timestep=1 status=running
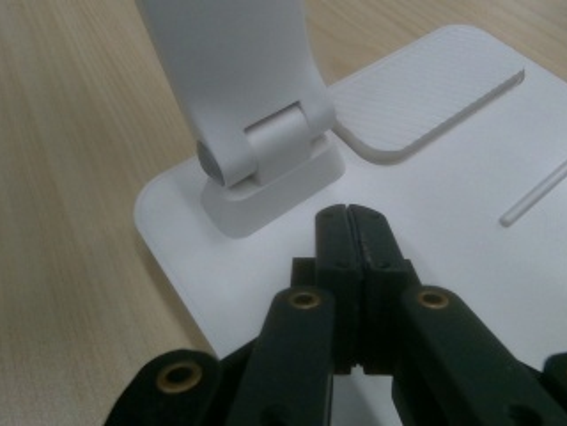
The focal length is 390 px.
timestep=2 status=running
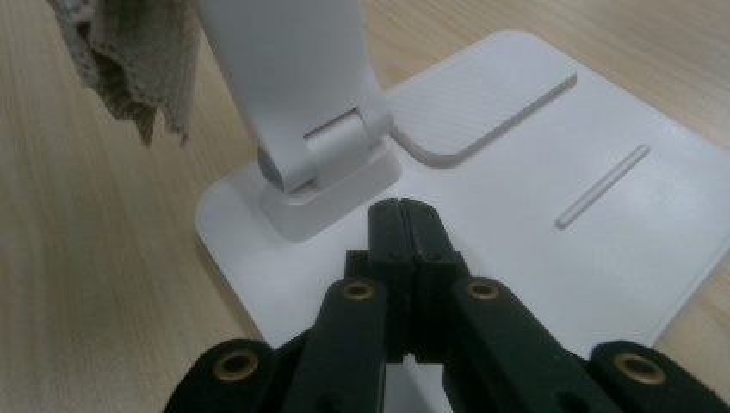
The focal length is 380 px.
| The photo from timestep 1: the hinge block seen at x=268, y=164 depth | 4.2 inches. |
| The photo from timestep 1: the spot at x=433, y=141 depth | 5.3 inches. |
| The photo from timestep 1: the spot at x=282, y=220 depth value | 4.8 inches. |
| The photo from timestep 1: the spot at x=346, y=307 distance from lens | 2.9 inches. |
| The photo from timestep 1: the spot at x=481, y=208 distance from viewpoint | 4.8 inches. |
